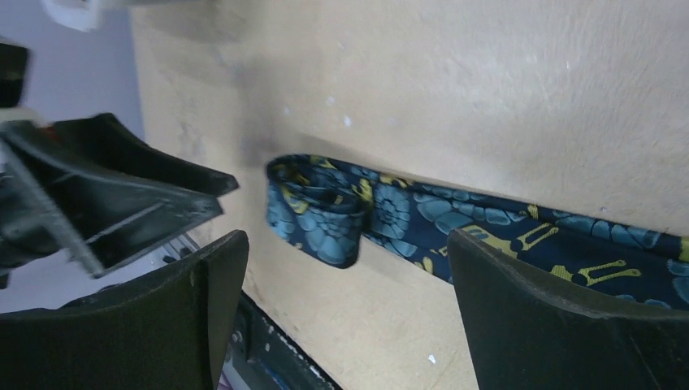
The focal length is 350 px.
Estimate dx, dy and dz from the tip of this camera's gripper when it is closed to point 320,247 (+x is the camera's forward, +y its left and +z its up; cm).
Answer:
(6.0, 1.7, -1.2)

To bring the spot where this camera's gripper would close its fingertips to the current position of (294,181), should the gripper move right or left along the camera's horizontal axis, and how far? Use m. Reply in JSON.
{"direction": "left", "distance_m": 0.037}

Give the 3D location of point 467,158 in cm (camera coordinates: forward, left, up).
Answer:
(18.0, -6.0, 2.2)

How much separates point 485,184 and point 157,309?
5.93 inches

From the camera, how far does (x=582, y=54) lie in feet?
0.446

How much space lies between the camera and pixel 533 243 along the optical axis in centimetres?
15.6

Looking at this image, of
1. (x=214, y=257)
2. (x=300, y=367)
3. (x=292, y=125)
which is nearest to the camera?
(x=214, y=257)

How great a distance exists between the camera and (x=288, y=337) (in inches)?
14.40

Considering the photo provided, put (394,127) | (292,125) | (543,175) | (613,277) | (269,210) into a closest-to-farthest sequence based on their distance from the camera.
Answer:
(613,277)
(543,175)
(394,127)
(269,210)
(292,125)

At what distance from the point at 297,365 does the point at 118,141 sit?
262mm

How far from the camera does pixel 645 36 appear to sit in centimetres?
12.2

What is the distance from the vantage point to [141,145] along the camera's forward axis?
0.931ft

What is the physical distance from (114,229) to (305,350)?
207 millimetres

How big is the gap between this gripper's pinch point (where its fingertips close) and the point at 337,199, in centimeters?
7.2

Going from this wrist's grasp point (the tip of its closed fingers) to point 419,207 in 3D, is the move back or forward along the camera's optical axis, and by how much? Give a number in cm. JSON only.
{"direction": "forward", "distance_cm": 4.4}

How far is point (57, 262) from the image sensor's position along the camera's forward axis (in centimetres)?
59.5

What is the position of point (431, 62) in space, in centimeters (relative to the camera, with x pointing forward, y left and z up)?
(18.3, -4.2, 7.2)

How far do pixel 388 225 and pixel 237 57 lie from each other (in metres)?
0.222

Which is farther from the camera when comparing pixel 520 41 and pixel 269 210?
pixel 269 210

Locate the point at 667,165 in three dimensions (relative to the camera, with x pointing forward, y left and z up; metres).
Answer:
(0.125, -0.114, 0.013)

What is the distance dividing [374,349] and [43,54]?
0.588 meters

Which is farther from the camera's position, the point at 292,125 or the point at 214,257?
the point at 292,125

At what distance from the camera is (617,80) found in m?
0.130

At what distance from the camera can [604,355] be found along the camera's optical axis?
0.058m

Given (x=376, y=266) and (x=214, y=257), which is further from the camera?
(x=376, y=266)

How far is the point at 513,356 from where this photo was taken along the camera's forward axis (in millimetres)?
91

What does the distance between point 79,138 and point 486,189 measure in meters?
0.278
